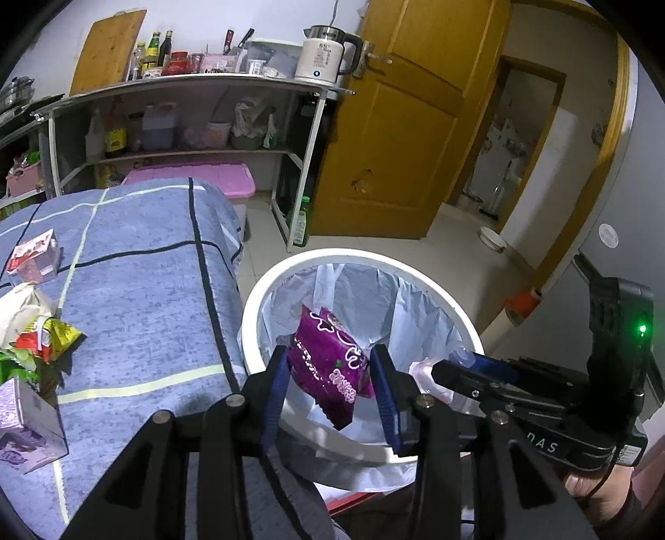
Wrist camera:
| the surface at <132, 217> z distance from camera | 251 mm |
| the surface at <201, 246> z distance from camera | 247 mm |
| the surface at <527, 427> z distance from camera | 79 mm |
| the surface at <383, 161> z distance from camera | 1096 mm |
